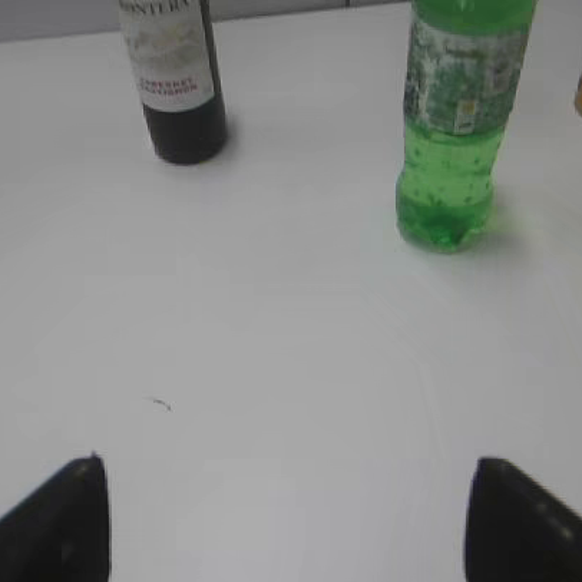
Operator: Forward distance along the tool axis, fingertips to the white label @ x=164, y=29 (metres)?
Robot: 0.395 metres
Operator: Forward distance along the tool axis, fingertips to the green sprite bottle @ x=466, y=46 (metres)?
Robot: 0.280 metres
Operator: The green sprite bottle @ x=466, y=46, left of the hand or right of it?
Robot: Right
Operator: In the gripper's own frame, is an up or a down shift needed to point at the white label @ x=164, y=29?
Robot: Up
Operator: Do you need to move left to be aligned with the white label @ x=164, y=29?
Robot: Yes
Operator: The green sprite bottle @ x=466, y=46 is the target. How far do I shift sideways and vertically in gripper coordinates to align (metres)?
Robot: 0.093 metres right, 0.079 metres up
